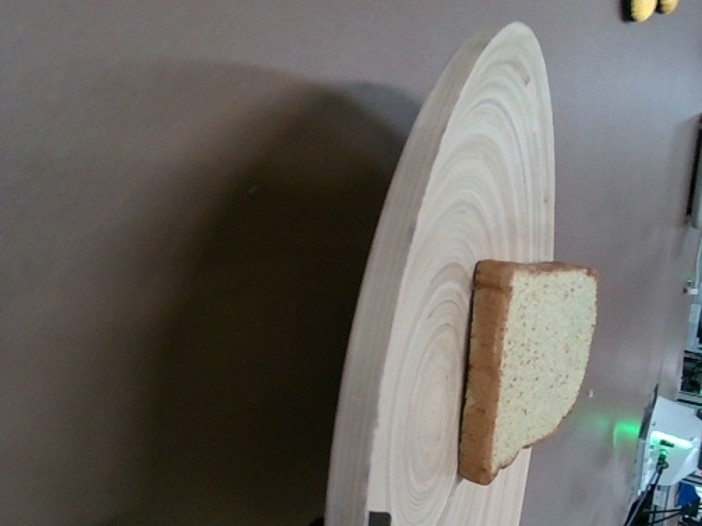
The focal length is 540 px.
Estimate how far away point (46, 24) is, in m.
0.12
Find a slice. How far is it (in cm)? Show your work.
Pixel: (533, 318)
Endpoints: (521, 449), (538, 264)
Apparent size = √((538 − 521)² + (449 − 264)²) = 186 px
Physical size ≈ 9.5 cm
Distance from the camera = focal length × physical size / apparent size = 540 × 9.5 / 186 = 27.6 cm
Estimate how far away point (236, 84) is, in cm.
16.3
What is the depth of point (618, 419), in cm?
88.4
